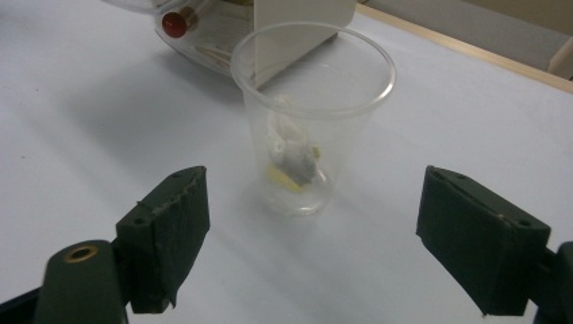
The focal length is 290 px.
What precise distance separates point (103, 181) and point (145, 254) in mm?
156

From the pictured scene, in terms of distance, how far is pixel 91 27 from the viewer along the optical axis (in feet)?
1.018

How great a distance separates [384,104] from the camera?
0.858 ft

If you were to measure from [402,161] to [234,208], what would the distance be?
5.05 inches

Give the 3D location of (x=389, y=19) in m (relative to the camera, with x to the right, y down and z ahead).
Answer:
(0.147, -0.202, 0.415)

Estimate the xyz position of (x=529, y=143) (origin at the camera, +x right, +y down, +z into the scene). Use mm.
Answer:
(204, -15, 245)

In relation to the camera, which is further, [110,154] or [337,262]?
[110,154]

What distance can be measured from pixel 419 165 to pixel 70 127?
0.863ft

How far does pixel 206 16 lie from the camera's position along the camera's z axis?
0.224m

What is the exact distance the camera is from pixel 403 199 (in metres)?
0.199

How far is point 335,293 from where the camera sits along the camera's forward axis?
0.158 metres

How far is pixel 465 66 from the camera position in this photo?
1.026 feet

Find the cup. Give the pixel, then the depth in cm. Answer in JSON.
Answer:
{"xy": [307, 135], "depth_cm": 13.0}

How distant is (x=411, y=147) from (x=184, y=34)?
0.195m

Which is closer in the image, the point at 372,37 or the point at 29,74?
the point at 29,74

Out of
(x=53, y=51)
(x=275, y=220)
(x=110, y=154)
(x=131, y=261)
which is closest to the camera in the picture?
(x=131, y=261)

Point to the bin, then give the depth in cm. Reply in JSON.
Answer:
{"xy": [223, 34], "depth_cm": 22.1}

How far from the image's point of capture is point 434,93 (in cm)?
27.8

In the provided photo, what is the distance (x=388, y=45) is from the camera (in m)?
0.327
